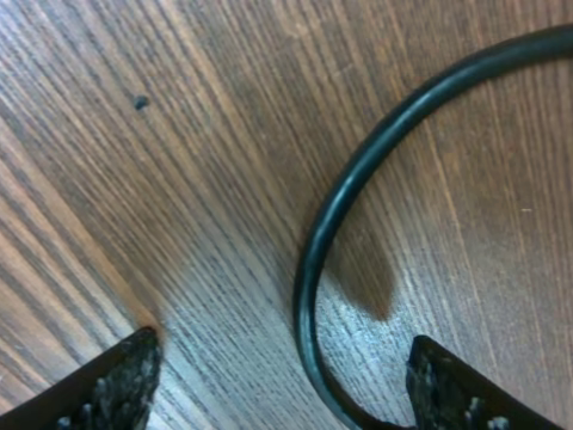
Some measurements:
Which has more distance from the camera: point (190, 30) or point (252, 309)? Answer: point (252, 309)
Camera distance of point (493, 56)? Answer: 7.6 centimeters
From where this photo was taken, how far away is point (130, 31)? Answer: 6.7 centimeters
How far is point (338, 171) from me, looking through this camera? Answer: 8.4 centimeters
